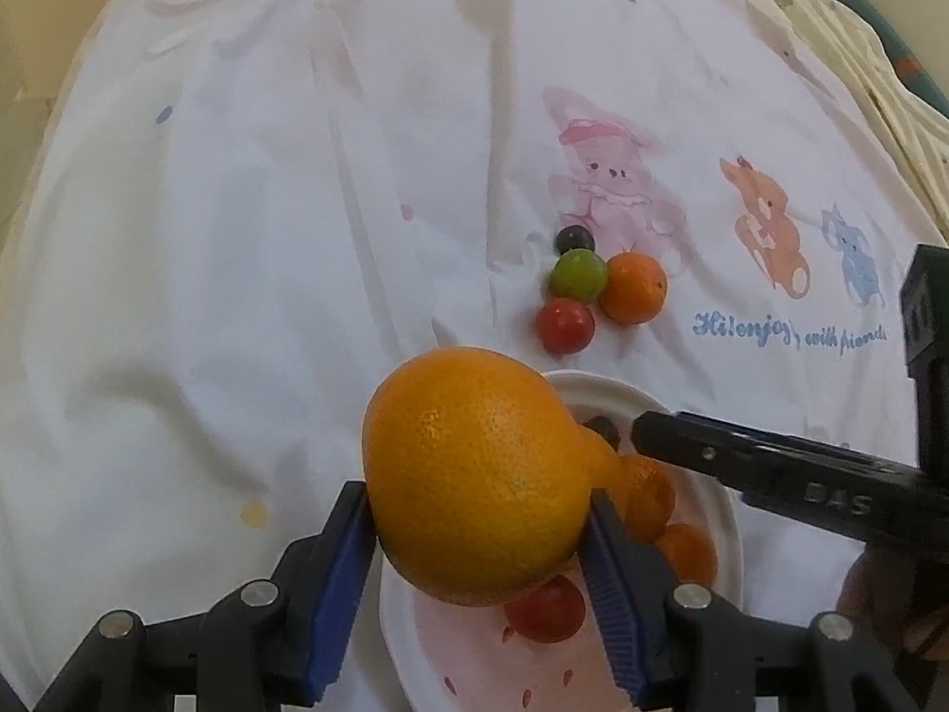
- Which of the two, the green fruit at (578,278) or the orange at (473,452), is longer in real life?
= orange
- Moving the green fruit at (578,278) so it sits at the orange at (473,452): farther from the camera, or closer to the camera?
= closer
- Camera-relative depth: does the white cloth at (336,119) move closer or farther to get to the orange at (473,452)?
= closer
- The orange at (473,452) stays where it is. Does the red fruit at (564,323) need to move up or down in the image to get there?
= down
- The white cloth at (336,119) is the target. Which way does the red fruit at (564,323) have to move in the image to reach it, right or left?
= left
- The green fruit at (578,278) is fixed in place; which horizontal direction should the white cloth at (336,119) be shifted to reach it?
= right
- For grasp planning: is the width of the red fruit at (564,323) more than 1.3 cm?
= Yes
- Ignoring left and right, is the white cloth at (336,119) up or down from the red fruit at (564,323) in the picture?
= up
